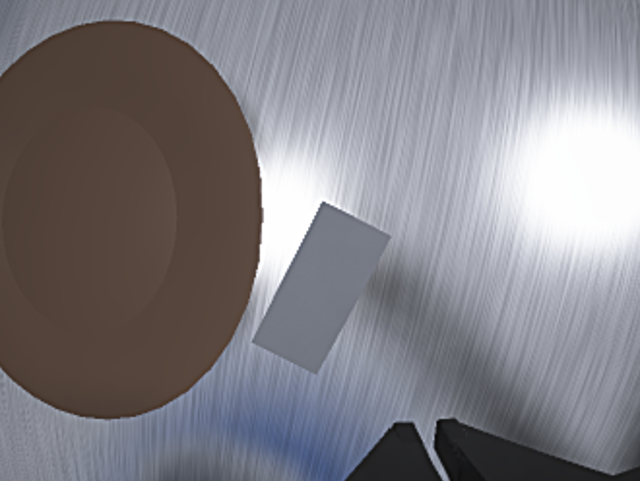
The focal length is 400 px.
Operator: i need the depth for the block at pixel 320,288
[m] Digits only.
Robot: 0.195
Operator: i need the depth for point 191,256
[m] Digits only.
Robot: 0.221
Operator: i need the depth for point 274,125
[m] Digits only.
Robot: 0.224
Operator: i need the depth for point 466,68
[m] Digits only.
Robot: 0.217
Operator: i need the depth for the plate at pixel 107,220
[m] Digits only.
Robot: 0.226
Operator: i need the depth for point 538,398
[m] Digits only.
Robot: 0.226
